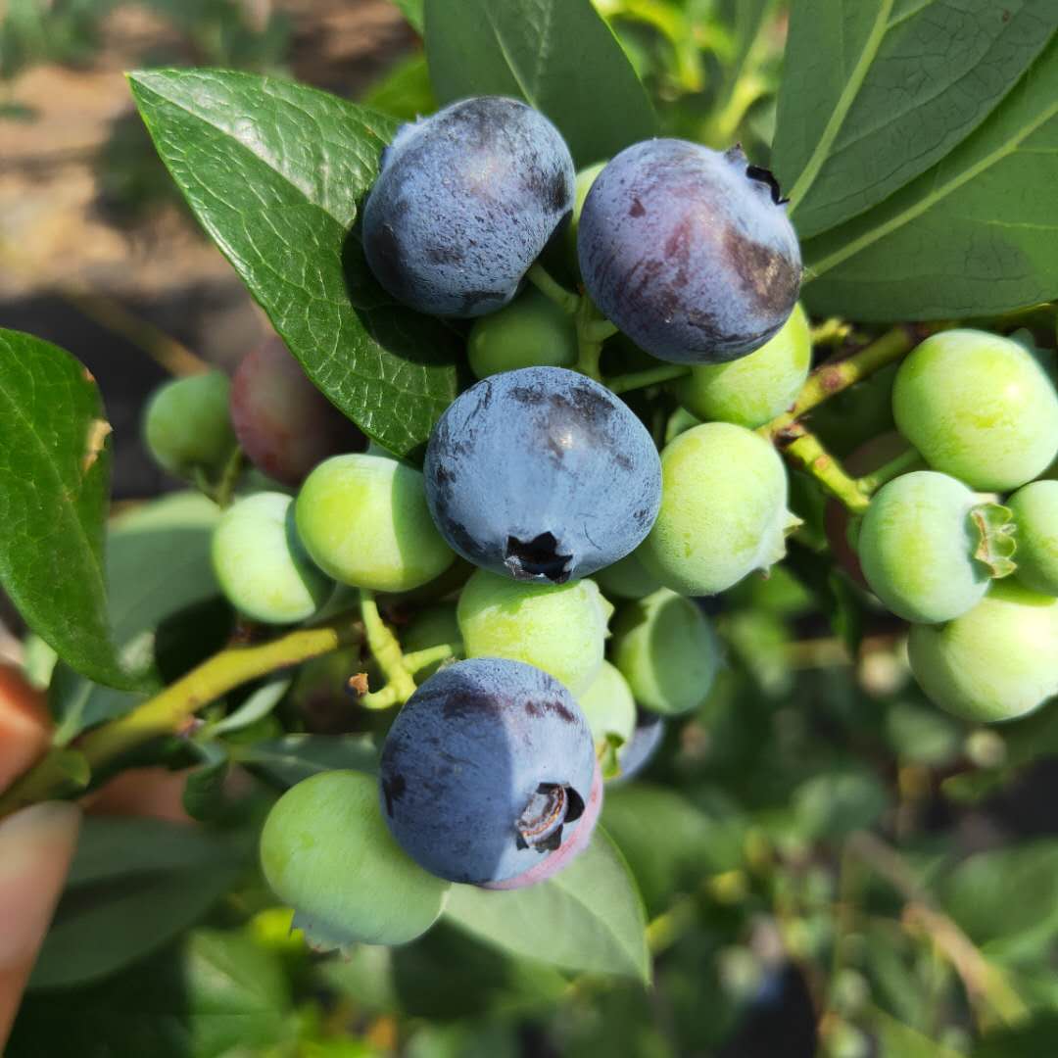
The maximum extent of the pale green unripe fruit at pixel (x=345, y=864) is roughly 0.5 in.
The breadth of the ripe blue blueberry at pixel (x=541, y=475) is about 0.6 in.
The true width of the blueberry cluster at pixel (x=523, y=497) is 2.2 in.
